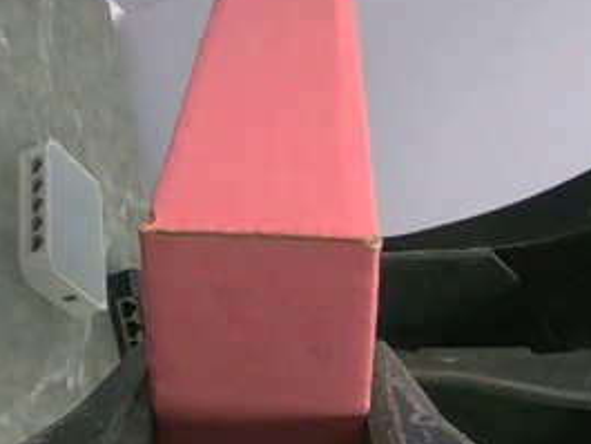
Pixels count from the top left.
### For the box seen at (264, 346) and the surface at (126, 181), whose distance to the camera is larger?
The surface at (126, 181) is the more distant one.

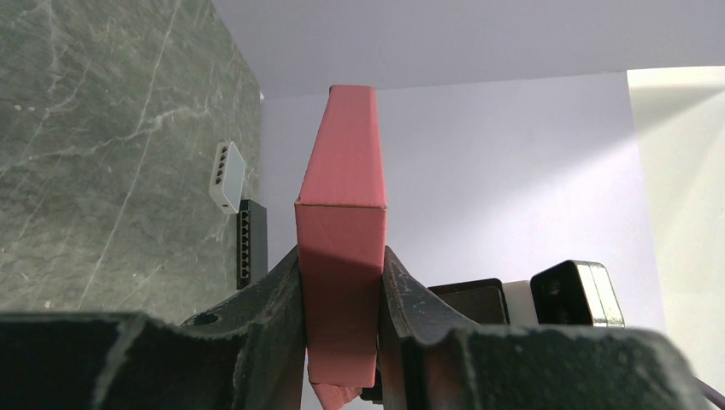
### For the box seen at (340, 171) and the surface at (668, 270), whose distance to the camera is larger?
The surface at (668, 270) is the more distant one.

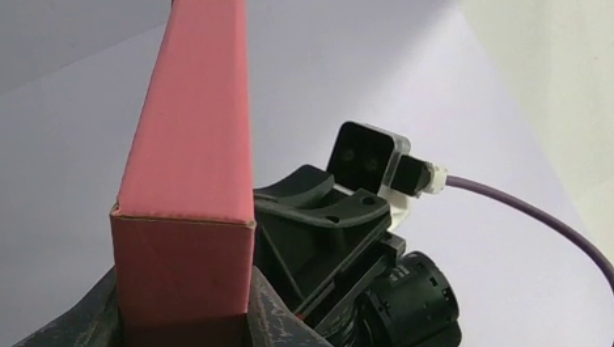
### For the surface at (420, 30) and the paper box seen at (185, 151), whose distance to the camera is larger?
The surface at (420, 30) is the more distant one.

